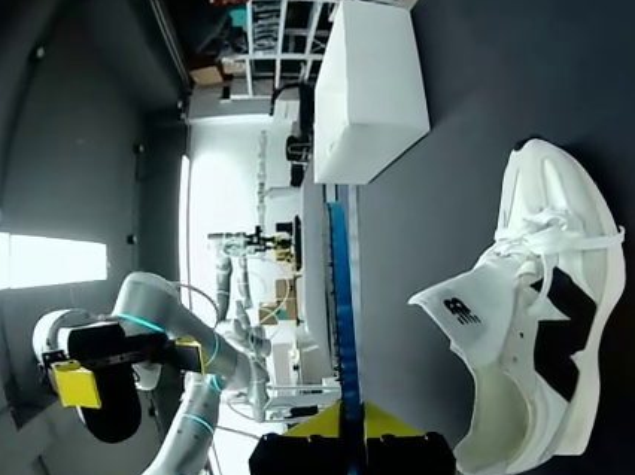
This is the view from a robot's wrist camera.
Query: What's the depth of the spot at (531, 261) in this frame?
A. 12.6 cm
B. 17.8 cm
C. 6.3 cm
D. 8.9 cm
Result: B
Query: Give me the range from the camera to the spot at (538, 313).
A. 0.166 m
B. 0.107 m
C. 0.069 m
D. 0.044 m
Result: A
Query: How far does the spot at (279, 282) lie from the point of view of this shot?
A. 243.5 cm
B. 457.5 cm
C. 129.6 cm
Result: B
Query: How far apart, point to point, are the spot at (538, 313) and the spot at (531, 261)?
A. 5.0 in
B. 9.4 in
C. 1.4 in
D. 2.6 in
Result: C
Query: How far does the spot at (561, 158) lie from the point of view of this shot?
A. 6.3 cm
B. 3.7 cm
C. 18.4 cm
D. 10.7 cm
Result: C
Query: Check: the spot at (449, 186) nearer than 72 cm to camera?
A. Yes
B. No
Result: A
